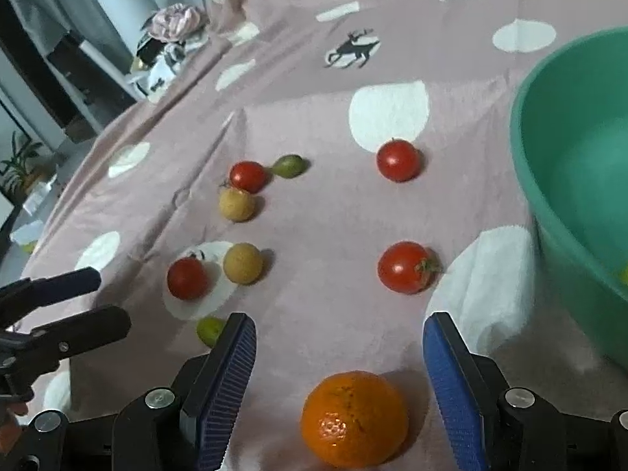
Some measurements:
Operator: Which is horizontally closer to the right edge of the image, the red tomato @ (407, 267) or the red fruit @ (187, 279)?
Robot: the red tomato
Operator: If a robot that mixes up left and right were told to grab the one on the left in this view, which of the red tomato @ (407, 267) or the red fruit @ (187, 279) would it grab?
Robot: the red tomato
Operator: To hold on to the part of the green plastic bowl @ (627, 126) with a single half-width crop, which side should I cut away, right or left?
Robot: left
